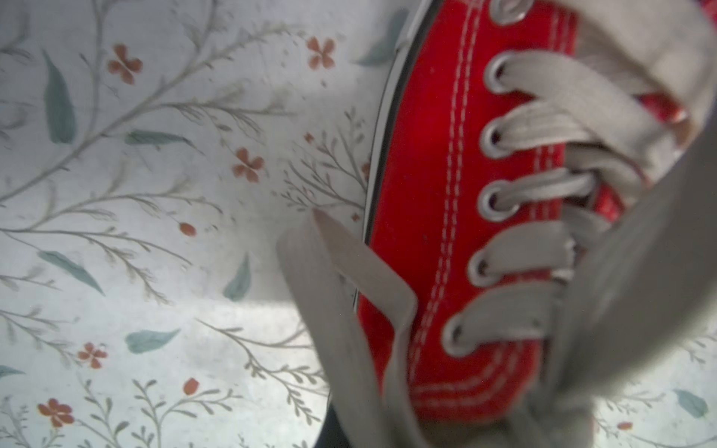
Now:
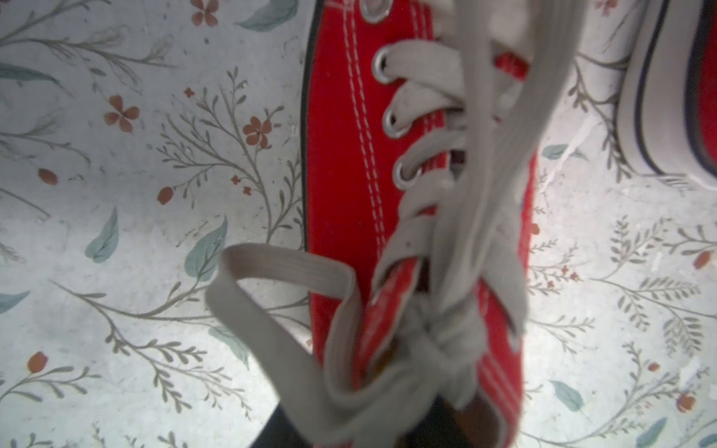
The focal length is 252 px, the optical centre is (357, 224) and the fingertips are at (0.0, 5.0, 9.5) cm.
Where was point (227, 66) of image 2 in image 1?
[344, 107]
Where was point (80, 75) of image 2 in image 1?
[209, 133]
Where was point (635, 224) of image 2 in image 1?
out of view
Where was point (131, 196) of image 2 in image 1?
[259, 240]
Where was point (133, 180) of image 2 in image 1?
[260, 226]
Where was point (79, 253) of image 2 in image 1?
[218, 294]
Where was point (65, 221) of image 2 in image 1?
[204, 267]
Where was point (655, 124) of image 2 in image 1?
out of view
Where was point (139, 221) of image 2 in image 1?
[268, 262]
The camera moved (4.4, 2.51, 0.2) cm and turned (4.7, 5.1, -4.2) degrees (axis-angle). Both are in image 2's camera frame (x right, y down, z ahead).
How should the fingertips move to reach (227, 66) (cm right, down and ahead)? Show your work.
Same point in image 1: (344, 107)
Lens distortion: small
With the camera's turn undone = (344, 107) rotated by (-4.7, -5.1, 4.2) degrees = (330, 129)
Parallax in x = 330 − 227 = 103 px
Pixels from centre = 330 − 357 = -27 px
Depth = (focal length × move right − pixels from centre × move ahead) / parallax = (252 × 4.4 − (-27) × 0.2) / 103 = (1108.8 − (-5.4)) / 103 = 1114.2 / 103 = 10.8 cm
Right of the camera ≈ -5.6 cm
Down from the camera ≈ -6.3 cm
Offset = (right, down, depth) − fingertips = (-5.6, -6.3, 10.8) − (0.0, 5.0, 9.5) = (-5.6, -11.3, 1.3) cm
Between the fingers? no
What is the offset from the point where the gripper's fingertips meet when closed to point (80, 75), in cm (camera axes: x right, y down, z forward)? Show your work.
Same point in image 1: (209, 133)
Lens distortion: small
With the camera's turn undone = (209, 133) rotated by (-4.7, -5.1, 4.2) degrees = (189, 140)
Parallax in x = 189 − 80 = 109 px
Pixels from centre = 189 − 357 = -168 px
Depth = (focal length × move right − pixels from centre × move ahead) / parallax = (252 × 4.4 − (-168) × 0.2) / 109 = (1108.8 − (-33.6)) / 109 = 1142.4 / 109 = 10.5 cm
Right of the camera ≈ -11.6 cm
Down from the camera ≈ -5.8 cm
Offset = (right, down, depth) − fingertips = (-11.6, -5.8, 10.5) − (0.0, 5.0, 9.5) = (-11.6, -10.8, 1.0) cm
Between the fingers? no
